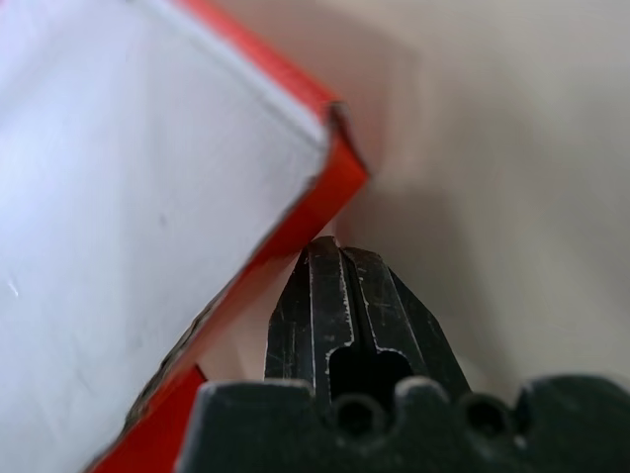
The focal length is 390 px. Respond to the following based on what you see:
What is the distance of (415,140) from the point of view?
0.330 feet

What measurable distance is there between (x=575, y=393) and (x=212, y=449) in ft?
0.17

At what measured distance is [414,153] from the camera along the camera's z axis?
0.10 meters

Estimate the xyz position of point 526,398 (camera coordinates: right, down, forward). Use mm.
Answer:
(30, 23, 56)

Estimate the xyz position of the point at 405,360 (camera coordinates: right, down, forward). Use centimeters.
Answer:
(1.4, 1.9, 6.1)

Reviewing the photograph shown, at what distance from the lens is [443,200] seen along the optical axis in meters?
0.10

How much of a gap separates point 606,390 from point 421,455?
0.094ft

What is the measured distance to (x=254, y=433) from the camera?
0.05 meters

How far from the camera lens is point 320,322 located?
2.53 inches

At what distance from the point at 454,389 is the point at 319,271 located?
1.19 inches

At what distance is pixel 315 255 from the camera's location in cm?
7.8

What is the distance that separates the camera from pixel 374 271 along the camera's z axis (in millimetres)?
76

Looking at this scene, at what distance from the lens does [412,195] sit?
0.10 m

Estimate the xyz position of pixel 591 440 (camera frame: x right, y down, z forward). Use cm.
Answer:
(3.5, 2.6, 5.0)

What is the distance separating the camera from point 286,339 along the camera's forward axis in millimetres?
65
